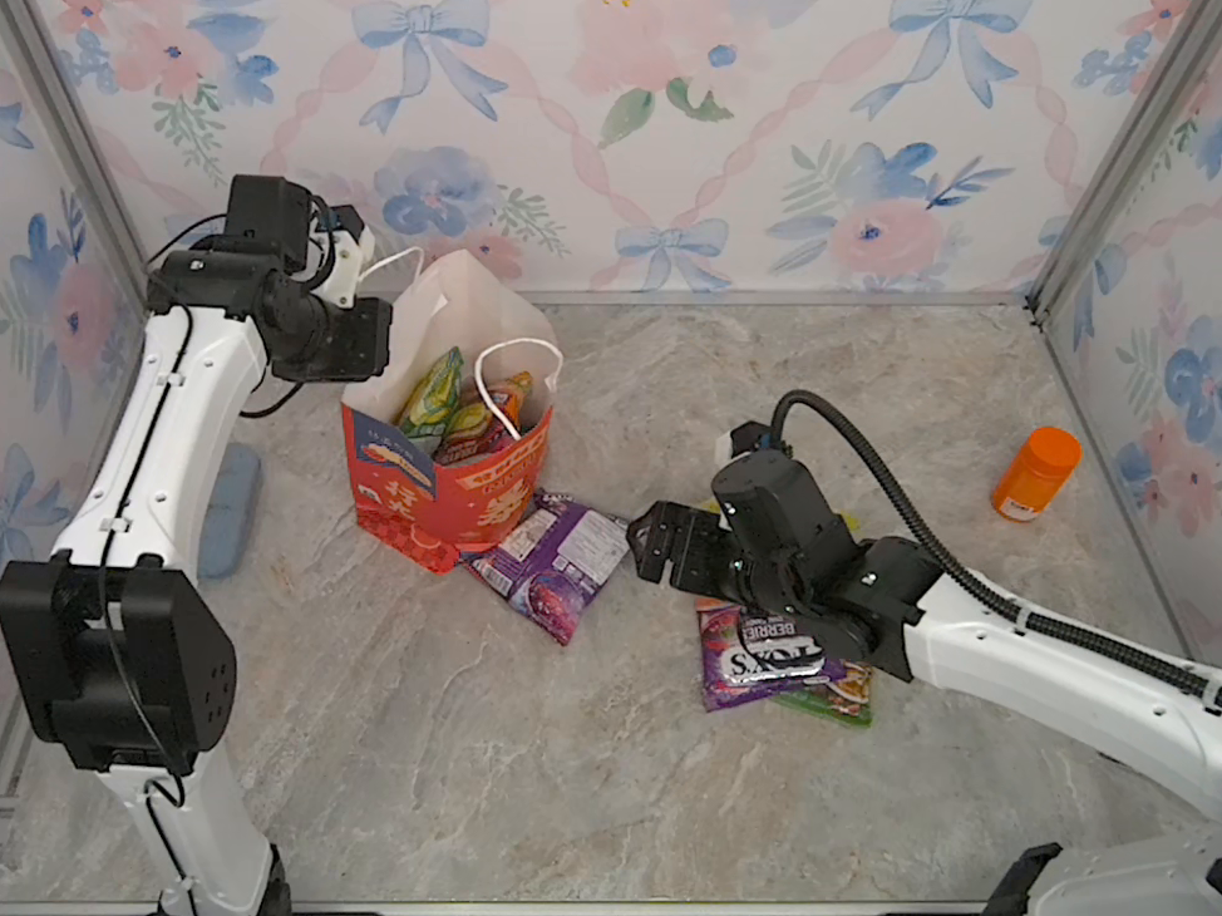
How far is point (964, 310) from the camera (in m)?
1.227
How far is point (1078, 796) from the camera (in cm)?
84.3
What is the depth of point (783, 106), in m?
1.059
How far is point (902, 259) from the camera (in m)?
1.232
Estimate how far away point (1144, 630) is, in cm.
95.0
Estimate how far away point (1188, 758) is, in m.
0.457
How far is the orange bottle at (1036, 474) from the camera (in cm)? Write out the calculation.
Edges: (995, 515), (1076, 434)
Real size ≈ 11.6 cm
Size in pixels = √((1076 - 995)² + (515 - 434)²) = 115 px
Focal length ≈ 940 px
Distance from the camera = focal length · real size / size in pixels = 940 · 11.6 / 115 = 94.8 cm
